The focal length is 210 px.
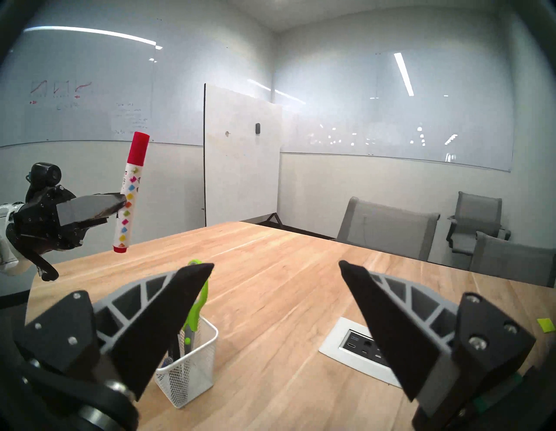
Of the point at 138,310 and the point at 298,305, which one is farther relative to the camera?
the point at 298,305

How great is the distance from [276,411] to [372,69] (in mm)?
2946

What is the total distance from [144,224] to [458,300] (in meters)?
2.314

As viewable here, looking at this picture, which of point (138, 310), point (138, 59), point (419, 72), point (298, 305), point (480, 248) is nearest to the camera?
point (138, 310)

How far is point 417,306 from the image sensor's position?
0.071m

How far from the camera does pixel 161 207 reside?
2.070 meters

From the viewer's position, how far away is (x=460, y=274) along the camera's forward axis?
25.58 inches

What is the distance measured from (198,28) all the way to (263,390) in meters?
2.887

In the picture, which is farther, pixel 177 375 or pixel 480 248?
pixel 480 248

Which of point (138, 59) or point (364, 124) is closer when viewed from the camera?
point (138, 59)

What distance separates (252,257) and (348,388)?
1.673 feet

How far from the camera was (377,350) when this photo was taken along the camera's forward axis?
0.363 meters

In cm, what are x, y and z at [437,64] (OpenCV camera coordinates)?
(169.7, -151.2, 178.8)

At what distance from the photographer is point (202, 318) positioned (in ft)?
0.956

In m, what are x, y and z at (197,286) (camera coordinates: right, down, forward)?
(-0.036, 0.036, 0.096)

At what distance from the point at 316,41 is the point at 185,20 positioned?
5.486 ft

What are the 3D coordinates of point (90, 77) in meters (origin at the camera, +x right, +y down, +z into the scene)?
(-1.477, -1.057, 1.339)

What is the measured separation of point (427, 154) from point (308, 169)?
1440mm

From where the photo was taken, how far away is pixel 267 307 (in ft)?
1.585

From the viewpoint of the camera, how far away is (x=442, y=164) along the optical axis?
1938 mm

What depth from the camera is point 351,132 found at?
2470 millimetres

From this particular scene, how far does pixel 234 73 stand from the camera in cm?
245.7

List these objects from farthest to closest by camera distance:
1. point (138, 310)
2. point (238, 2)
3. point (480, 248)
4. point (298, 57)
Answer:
1. point (298, 57)
2. point (238, 2)
3. point (480, 248)
4. point (138, 310)
